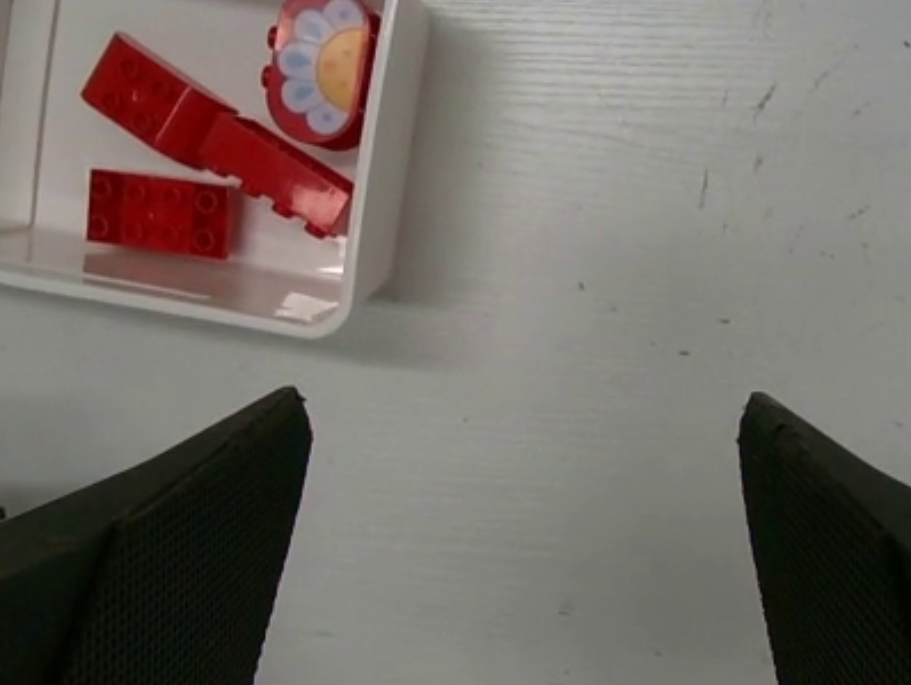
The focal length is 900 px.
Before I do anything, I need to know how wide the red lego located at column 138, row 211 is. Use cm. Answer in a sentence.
Side to side, the width of the red lego located at column 138, row 211 is about 3.1 centimeters.
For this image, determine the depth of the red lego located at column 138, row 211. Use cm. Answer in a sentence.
The range from the camera to the red lego located at column 138, row 211 is 38.0 centimeters.
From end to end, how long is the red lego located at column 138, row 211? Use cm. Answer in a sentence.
The true length of the red lego located at column 138, row 211, not its pixel size, is 6.4 centimeters.
